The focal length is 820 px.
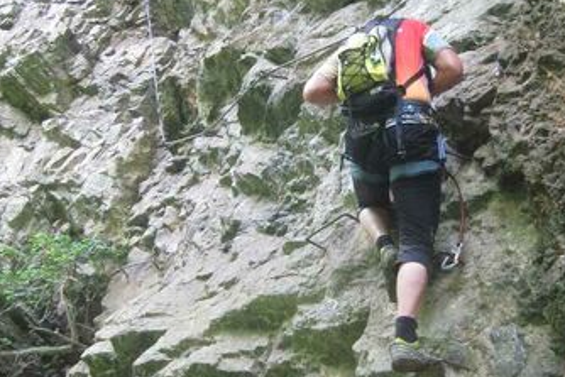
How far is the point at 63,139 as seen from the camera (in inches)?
478

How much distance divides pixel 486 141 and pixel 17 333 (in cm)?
687

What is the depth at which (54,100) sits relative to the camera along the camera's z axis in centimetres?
1281

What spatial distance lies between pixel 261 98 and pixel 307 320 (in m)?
3.45

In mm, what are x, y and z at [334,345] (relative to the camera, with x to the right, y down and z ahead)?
(360, 1097, 5658)

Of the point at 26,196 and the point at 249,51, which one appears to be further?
the point at 26,196

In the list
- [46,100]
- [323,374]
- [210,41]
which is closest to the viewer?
[323,374]

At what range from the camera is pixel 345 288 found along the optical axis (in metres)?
5.78

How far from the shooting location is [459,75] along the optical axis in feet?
17.5

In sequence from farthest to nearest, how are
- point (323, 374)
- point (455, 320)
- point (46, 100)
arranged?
point (46, 100), point (323, 374), point (455, 320)

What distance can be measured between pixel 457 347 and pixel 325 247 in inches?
74.4

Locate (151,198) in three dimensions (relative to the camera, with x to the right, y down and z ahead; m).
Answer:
(-1.58, 0.13, 10.15)

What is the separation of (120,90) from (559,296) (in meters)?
9.00

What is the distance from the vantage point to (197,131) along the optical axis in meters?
10.4

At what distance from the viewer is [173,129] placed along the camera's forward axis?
36.0 feet

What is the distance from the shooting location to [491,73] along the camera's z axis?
18.1ft

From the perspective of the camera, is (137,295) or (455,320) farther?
(137,295)

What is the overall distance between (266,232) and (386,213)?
7.35ft

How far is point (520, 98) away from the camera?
16.4 ft

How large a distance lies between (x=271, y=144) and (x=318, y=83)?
8.87 feet

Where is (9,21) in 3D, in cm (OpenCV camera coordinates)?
(-461, -283, 1447)

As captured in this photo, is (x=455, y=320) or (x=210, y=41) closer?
(x=455, y=320)

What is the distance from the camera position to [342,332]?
5578mm
